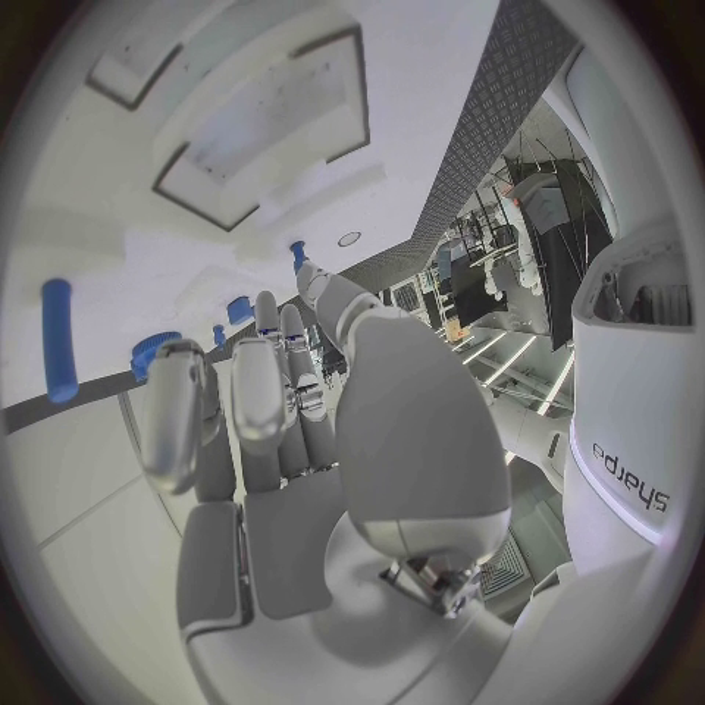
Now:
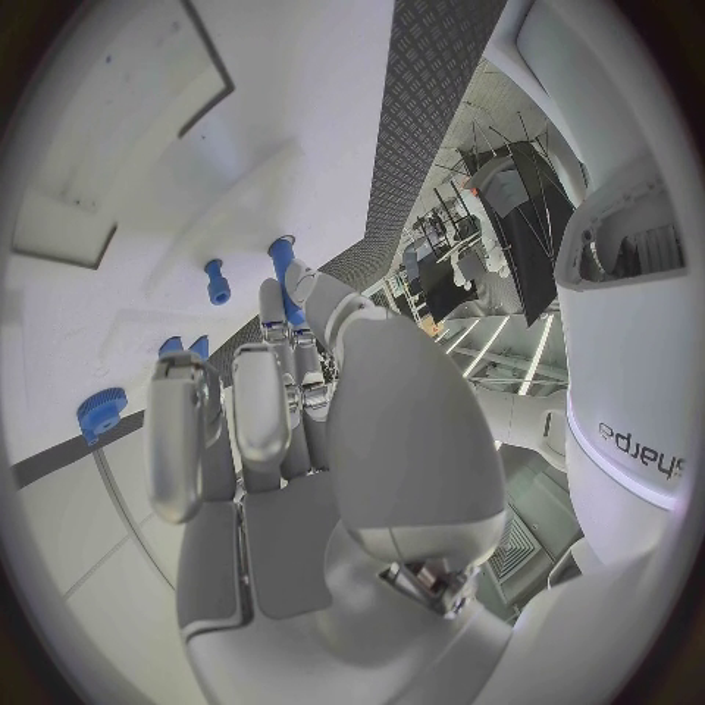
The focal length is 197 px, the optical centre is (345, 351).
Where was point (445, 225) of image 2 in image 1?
[483, 230]
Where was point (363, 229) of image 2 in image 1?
[413, 230]
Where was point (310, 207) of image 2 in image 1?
[378, 213]
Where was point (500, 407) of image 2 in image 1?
[511, 418]
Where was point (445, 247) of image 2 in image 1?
[480, 252]
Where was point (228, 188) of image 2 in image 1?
[329, 192]
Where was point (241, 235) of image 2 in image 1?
[325, 226]
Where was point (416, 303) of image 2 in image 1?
[444, 303]
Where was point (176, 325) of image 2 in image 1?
[251, 286]
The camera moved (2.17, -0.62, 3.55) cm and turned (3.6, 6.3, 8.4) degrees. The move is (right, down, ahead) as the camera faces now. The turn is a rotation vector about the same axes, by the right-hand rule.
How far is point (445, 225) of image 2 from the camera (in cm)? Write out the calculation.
In image 1: (483, 230)
Lens distortion: too large to triangulate
Estimated depth ≈ 206.2 cm
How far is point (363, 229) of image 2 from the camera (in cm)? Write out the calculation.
In image 1: (413, 230)
Lens distortion: too large to triangulate
Estimated depth ≈ 21.1 cm
